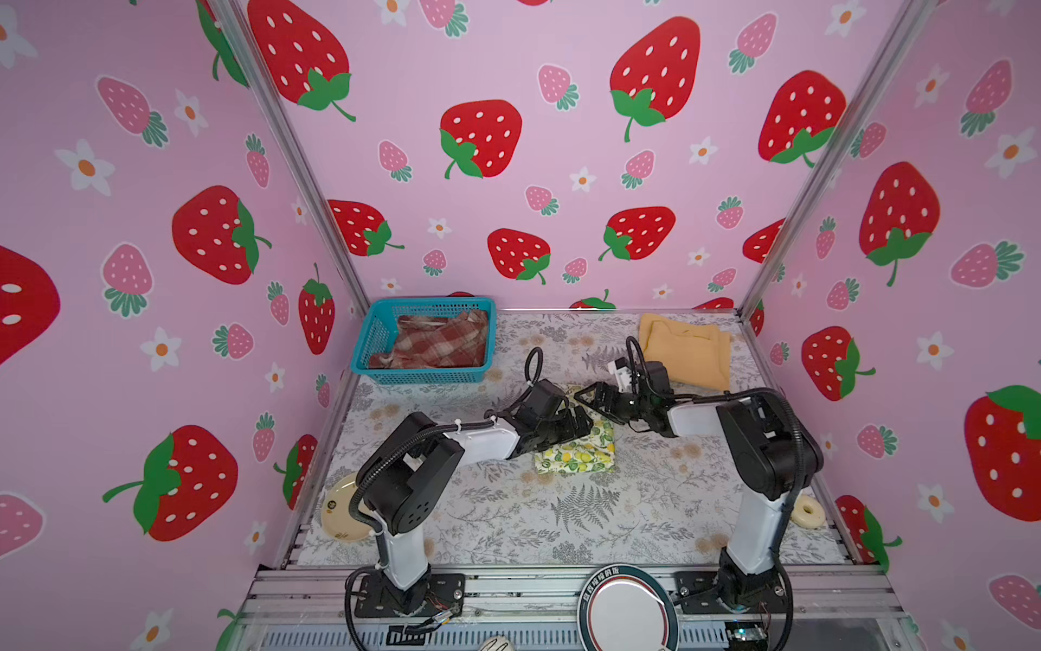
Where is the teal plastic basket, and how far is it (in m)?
(380, 325), 1.134 m
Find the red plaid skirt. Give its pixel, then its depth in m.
(455, 341), 1.107 m
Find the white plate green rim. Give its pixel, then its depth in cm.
(622, 606), 74.0 cm
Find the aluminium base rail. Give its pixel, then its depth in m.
(291, 609), 0.742 m
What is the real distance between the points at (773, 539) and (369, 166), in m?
1.092
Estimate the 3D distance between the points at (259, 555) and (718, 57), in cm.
133.1
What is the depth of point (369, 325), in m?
1.074
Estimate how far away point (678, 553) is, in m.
0.806
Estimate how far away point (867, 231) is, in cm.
81.9
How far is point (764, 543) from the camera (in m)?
0.604
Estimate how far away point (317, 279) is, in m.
1.001
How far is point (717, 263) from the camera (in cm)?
114.7
